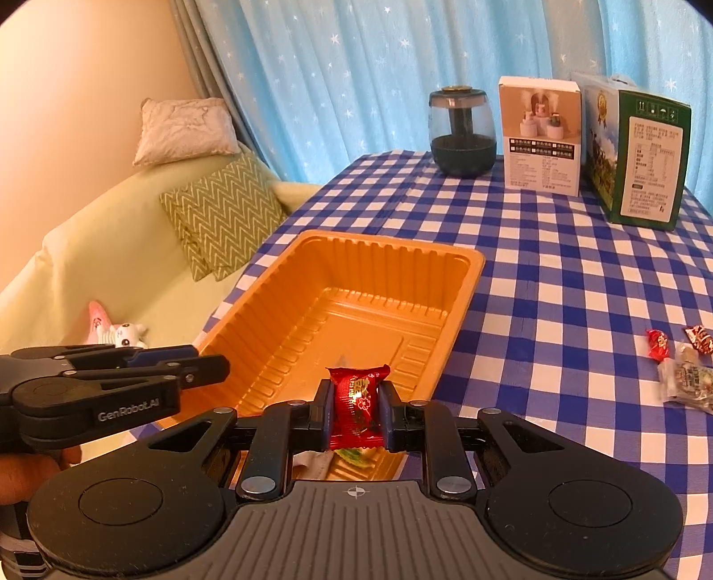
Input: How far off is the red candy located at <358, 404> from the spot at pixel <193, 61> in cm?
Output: 173.3cm
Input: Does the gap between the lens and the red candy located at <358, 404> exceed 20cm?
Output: no
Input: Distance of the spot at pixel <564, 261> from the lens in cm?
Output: 34.9cm
